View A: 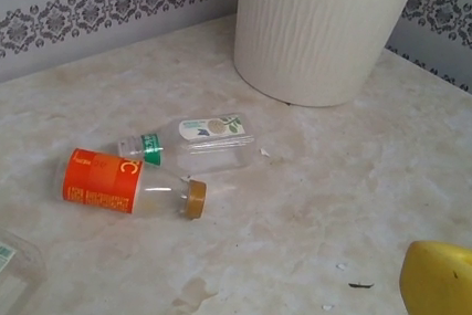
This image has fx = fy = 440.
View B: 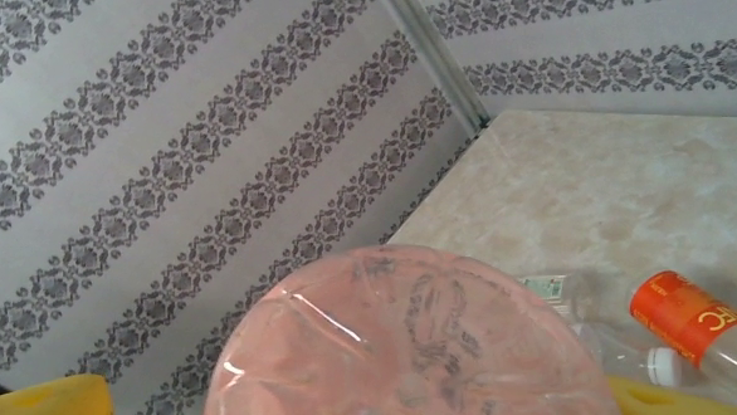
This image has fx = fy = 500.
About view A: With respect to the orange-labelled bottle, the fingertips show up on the right side of the frame.
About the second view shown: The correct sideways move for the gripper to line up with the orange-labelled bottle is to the right.
